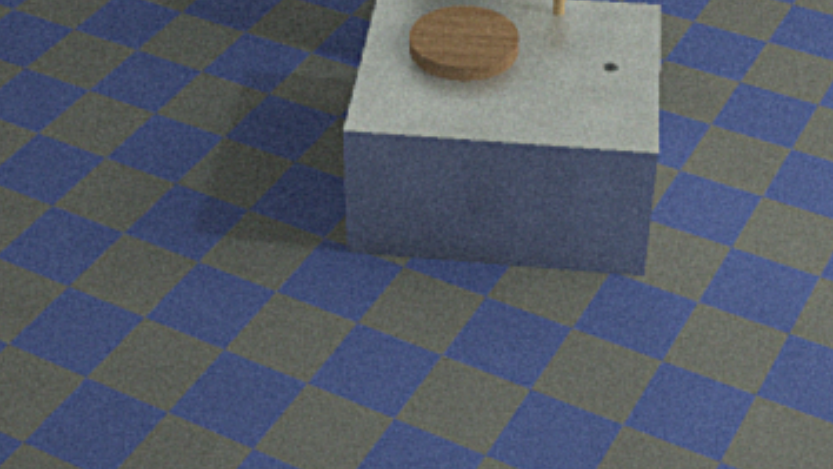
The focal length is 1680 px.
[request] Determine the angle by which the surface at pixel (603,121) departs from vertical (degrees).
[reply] 90
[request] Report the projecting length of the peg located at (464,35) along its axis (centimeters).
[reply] 0.7
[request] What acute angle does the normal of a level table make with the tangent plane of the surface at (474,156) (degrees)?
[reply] 0
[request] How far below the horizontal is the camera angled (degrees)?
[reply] 41
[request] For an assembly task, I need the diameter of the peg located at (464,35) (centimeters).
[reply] 4.5
